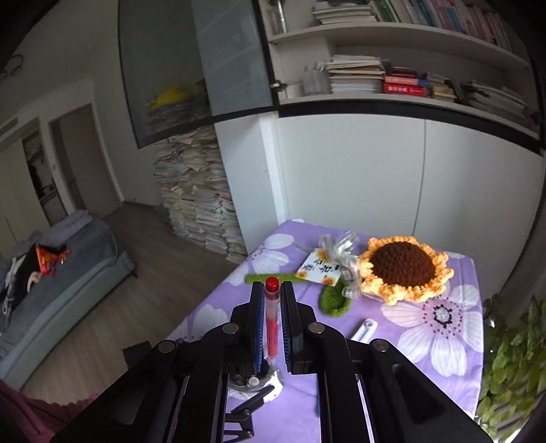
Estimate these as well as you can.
Say which is nearer to the lens: the spot at pixel (219, 248) or the spot at pixel (418, 123).
[A] the spot at pixel (418, 123)
[B] the spot at pixel (219, 248)

A

Say which is nearer to the lens: the spot at pixel (314, 90) or the spot at pixel (370, 88).
[A] the spot at pixel (314, 90)
[B] the spot at pixel (370, 88)

B

Say which is nearer to the lens: the spot at pixel (188, 308) or the spot at pixel (429, 235).
[A] the spot at pixel (429, 235)
[B] the spot at pixel (188, 308)

A

Work out how far the spot at pixel (258, 205) is from the camera's viewpoint.
[A] 214.7 cm
[B] 137.7 cm
[C] 88.4 cm

C

Say how far the spot at pixel (258, 205) is from the spot at pixel (314, 90).
[A] 30.5 cm
[B] 51.6 cm
[C] 18.0 cm
[D] 10.7 cm

B

